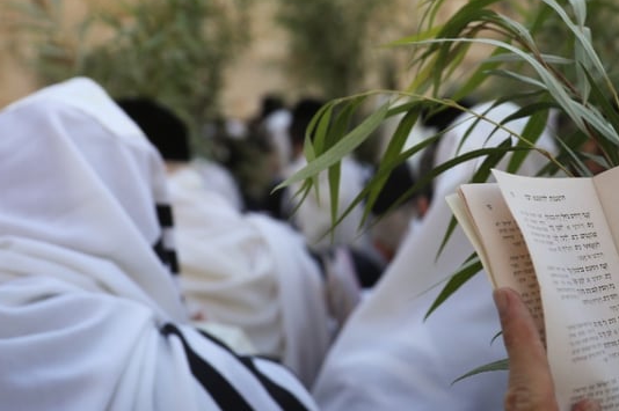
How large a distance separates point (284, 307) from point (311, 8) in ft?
13.7

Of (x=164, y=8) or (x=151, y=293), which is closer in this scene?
(x=151, y=293)

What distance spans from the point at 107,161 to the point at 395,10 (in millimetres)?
5386

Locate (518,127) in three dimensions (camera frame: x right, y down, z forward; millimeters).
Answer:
(559, -207, 2173)

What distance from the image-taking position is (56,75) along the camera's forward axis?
4.61 meters

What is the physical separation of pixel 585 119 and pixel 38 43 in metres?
4.15

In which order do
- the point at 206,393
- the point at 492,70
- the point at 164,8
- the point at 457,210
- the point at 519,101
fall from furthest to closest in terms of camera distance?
the point at 164,8
the point at 206,393
the point at 519,101
the point at 492,70
the point at 457,210

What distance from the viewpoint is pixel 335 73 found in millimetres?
7011

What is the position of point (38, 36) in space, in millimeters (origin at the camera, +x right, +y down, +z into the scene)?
(-1921, -1236, 6369)

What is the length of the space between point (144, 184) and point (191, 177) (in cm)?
110

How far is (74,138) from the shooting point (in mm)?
2108

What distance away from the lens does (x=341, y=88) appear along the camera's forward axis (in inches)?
276

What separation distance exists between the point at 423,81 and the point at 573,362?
1.80ft

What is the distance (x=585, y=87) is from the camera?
1085mm

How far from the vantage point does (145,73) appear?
4145 millimetres

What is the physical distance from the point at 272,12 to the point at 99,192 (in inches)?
240

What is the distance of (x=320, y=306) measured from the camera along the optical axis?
3.47 metres

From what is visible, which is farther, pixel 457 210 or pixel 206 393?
pixel 206 393

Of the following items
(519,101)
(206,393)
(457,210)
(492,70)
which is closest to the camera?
(457,210)

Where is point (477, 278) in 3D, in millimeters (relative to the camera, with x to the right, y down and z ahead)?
(392, 171, 1931)

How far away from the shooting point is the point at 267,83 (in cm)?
884

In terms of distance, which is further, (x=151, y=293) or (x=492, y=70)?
(x=151, y=293)

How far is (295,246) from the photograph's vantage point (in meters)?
3.47
